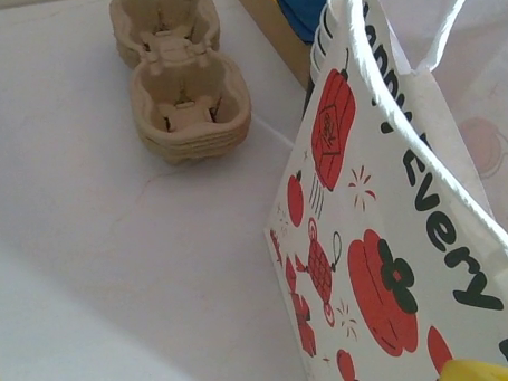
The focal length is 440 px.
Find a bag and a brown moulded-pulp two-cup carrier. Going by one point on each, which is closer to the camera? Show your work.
Bag: at (402, 216), depth ≈ 16.6 cm
Brown moulded-pulp two-cup carrier: at (189, 91), depth ≈ 43.6 cm
Comparison: 16.6 < 43.6
Closer to the camera: bag
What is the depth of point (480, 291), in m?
0.133
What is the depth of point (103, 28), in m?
0.532
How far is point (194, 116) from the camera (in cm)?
43.4
